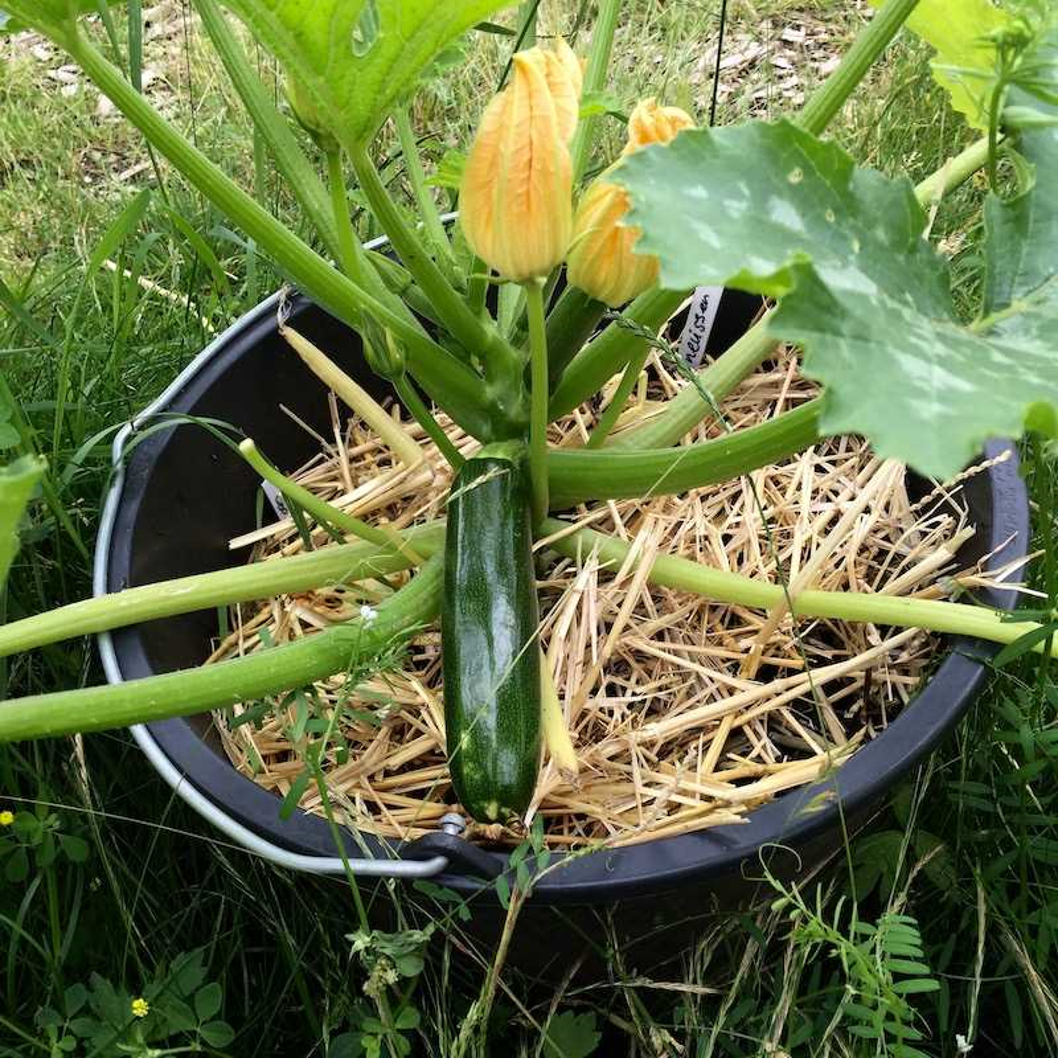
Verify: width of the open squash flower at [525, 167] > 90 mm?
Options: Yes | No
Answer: No
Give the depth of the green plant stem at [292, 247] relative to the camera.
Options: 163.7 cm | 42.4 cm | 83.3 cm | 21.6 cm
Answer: 83.3 cm
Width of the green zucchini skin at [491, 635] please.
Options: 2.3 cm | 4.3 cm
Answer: 4.3 cm
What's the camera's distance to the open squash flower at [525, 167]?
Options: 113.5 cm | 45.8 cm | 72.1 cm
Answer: 72.1 cm
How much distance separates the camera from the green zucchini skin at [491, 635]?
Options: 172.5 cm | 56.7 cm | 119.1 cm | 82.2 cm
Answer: 82.2 cm
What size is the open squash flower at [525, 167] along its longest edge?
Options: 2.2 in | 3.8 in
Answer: 3.8 in
